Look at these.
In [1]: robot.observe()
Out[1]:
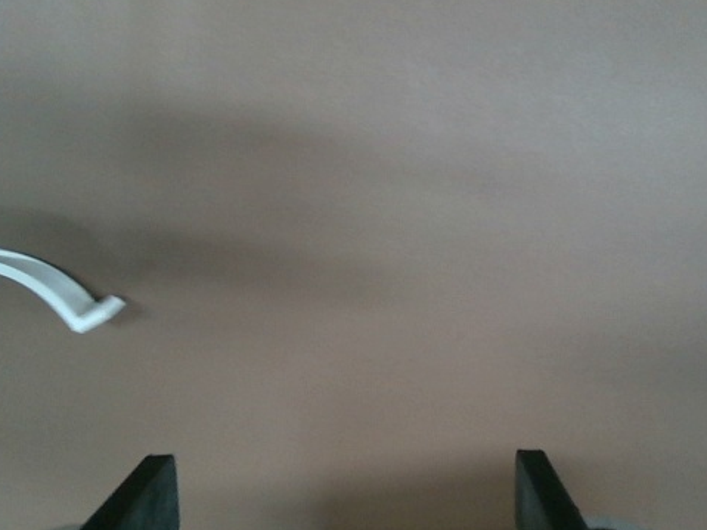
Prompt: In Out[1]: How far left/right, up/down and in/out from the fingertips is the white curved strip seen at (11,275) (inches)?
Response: left 9.0, up 1.0 and forward 7.9

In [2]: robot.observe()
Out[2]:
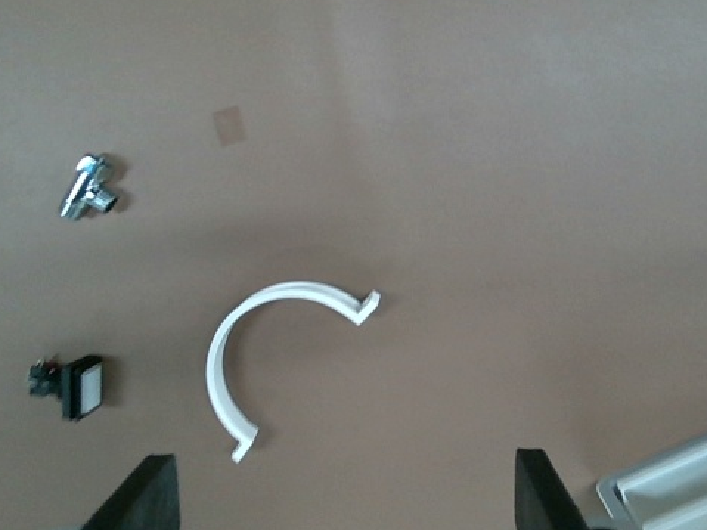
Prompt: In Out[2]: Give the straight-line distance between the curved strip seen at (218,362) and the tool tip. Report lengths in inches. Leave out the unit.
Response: 14.8

